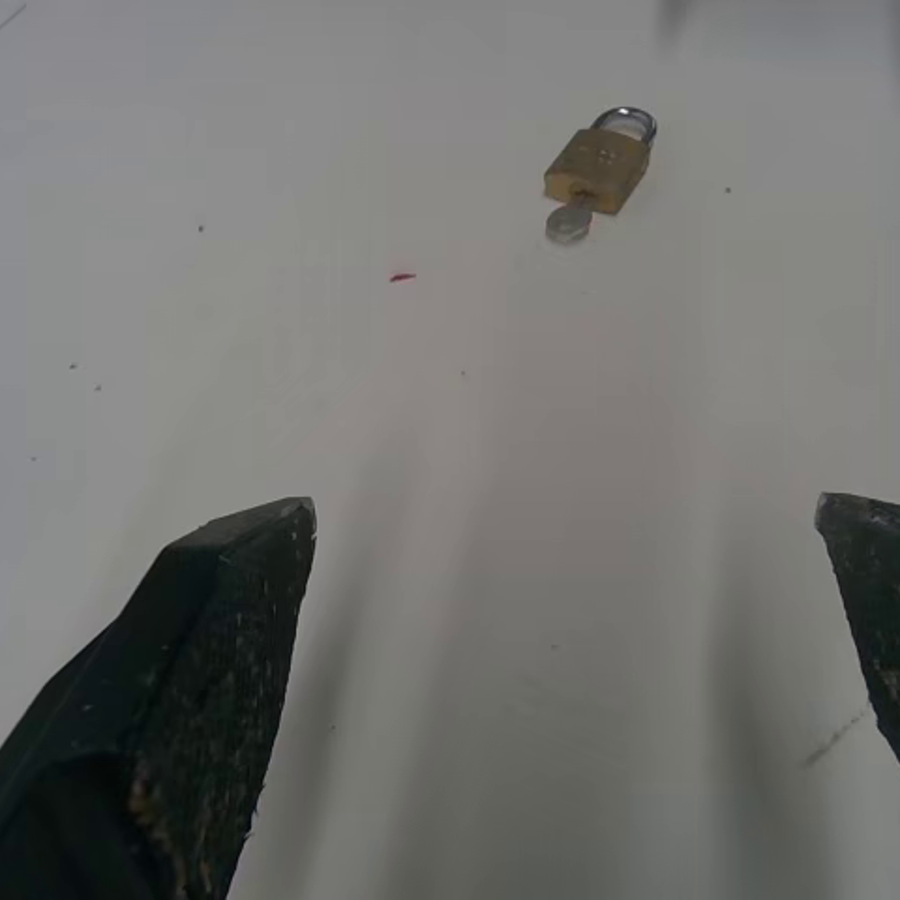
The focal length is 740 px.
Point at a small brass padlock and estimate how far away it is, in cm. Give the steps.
Position in the image: (595, 173)
Edges: (562, 151), (629, 196)
Apparent size = √((629 - 562)² + (196 - 151)²) = 81 px
True size ≈ 2.4 cm
Distance = focal length · true size / apparent size = 740 · 2.4 / 81 = 21.9 cm
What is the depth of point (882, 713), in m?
0.087
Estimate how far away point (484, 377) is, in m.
0.187
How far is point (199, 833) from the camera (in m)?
0.066
